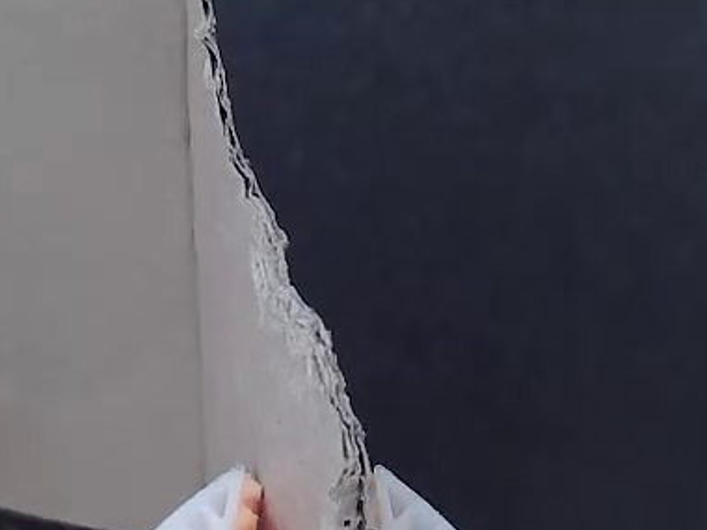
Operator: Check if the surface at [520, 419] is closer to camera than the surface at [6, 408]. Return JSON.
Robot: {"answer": false}
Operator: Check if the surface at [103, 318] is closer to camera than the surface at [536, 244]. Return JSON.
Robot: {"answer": true}
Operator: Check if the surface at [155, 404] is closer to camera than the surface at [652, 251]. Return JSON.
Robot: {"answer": true}
